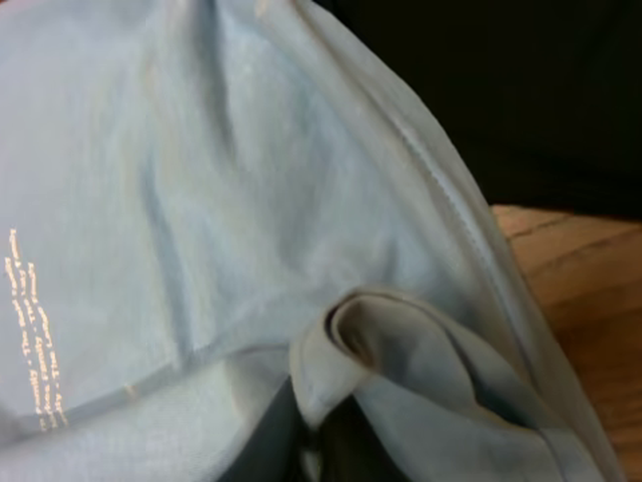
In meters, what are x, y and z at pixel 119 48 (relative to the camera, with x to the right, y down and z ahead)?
(-0.095, -0.091, 0.201)

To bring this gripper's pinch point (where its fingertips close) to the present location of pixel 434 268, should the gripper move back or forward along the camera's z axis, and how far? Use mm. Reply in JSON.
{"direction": "forward", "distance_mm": 45}

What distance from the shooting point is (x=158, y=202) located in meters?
0.187

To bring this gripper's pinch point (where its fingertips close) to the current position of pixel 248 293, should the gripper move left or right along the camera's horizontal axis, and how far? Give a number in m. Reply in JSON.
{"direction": "left", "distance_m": 0.026}

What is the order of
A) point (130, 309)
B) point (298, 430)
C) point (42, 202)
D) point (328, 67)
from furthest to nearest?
point (42, 202), point (130, 309), point (328, 67), point (298, 430)

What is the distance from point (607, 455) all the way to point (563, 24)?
0.121 m

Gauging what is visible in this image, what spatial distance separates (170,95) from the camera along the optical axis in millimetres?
183

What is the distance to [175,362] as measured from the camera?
7.01 inches

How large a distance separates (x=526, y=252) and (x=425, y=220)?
0.102 ft

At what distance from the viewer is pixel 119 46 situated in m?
0.202

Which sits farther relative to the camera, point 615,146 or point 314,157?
point 314,157

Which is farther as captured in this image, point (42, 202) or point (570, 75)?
point (42, 202)

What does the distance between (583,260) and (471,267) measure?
31 mm

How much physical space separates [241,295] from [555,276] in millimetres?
108

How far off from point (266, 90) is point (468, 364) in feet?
0.396

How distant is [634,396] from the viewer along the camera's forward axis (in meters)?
0.119

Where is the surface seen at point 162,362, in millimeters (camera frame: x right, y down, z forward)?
(-67, 51, 181)

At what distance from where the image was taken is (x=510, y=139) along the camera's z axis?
0.433 feet

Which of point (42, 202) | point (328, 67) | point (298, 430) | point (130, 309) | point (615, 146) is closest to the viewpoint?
point (298, 430)

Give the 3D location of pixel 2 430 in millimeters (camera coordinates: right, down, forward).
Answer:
(-164, 98, 219)

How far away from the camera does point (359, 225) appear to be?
152mm

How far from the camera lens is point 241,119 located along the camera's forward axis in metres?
0.170

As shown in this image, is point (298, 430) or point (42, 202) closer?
point (298, 430)

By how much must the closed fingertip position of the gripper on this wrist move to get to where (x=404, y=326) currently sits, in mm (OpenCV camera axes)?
(29, -7, 45)

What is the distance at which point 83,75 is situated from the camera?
0.692 ft

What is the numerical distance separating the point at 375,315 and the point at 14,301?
0.195m

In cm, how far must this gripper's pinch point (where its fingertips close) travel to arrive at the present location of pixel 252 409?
7.7
